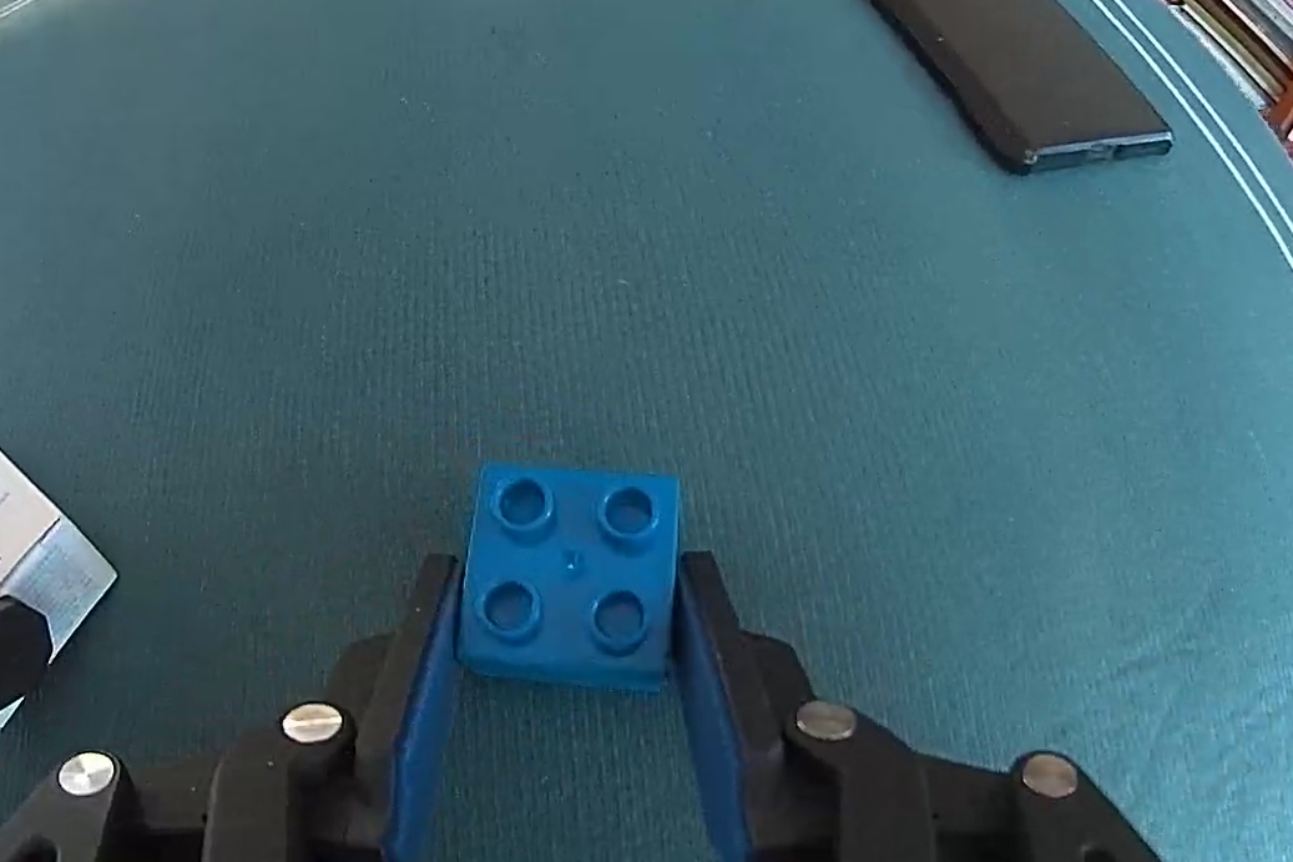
**Question:** How about the blue four-stud toy brick, does it exceed 12 mm across?
**Answer:** yep

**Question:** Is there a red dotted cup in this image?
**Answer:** nope

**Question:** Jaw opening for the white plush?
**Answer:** can't see any white plush

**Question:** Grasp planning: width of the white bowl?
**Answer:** not visible

